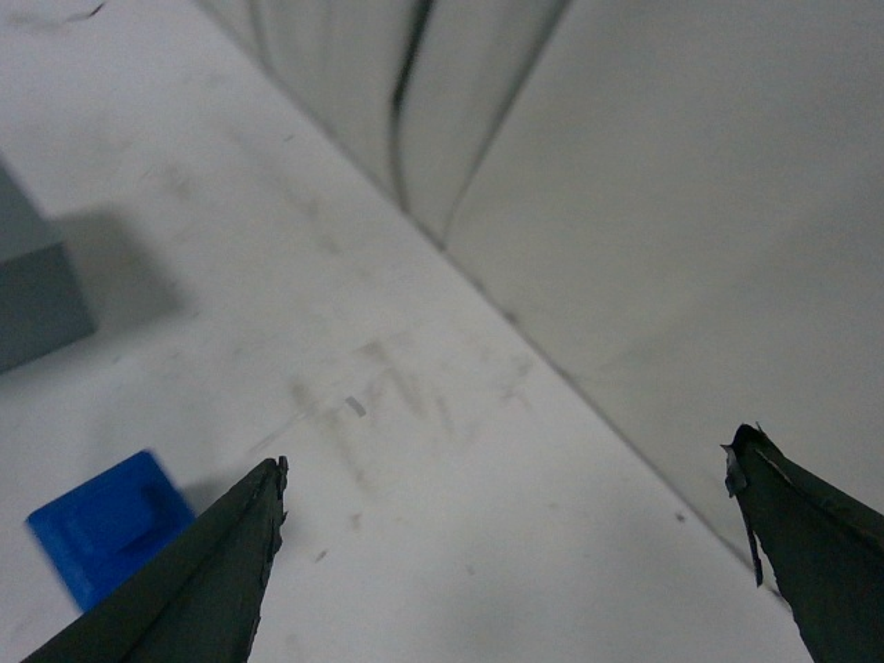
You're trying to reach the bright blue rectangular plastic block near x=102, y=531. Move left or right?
left
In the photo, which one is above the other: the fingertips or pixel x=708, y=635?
the fingertips
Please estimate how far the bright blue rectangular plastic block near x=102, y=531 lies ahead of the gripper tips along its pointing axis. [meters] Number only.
0.051
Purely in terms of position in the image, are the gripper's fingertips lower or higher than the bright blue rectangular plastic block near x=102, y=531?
higher
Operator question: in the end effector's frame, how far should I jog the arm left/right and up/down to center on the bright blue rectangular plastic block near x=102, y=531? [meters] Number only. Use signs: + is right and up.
(-0.123, -0.079)
